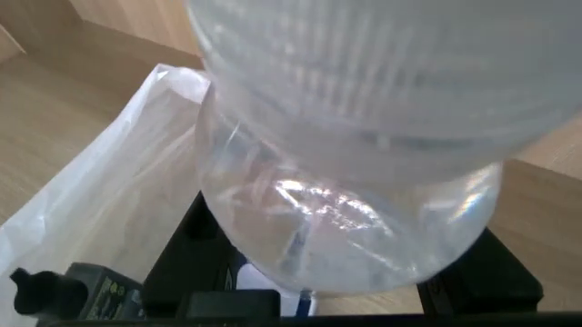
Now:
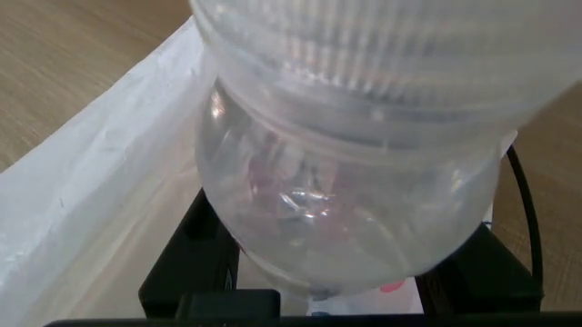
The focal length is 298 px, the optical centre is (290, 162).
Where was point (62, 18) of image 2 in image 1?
[64, 103]
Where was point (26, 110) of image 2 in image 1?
[49, 159]
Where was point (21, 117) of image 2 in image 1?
[46, 164]
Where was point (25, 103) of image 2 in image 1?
[47, 156]
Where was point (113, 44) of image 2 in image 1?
[97, 115]
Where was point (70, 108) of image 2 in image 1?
[74, 156]
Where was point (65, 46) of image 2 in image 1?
[67, 120]
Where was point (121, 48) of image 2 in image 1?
[102, 118]
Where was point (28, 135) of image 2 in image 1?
[52, 173]
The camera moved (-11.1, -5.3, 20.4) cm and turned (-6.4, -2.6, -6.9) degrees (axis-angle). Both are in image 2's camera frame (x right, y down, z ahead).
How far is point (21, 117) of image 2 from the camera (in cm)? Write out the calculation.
Match in image 1: (46, 164)
Lens distortion: small
Without the rotation = (46, 164) rotated by (6.4, 2.6, 6.9) degrees = (69, 103)
Parallax in x = 69 - 21 = 48 px
Pixels from centre = 69 - 290 = -221 px
Depth = (focal length × move right - pixels from centre × move ahead) / parallax = (298 × (-11.1) - (-221) × 20.4) / 48 = (-3307.8 - (-4508.4)) / 48 = 1200.6 / 48 = 25.0 cm
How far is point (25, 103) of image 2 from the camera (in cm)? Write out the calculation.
Match in image 1: (47, 156)
Lens distortion: small
Without the rotation = (47, 156) rotated by (6.4, 2.6, 6.9) degrees = (70, 95)
Parallax in x = 70 - 25 = 45 px
Pixels from centre = 70 - 290 = -220 px
Depth = (focal length × move right - pixels from centre × move ahead) / parallax = (298 × (-11.1) - (-220) × 20.4) / 45 = (-3307.8 - (-4488)) / 45 = 1180.2 / 45 = 26.2 cm
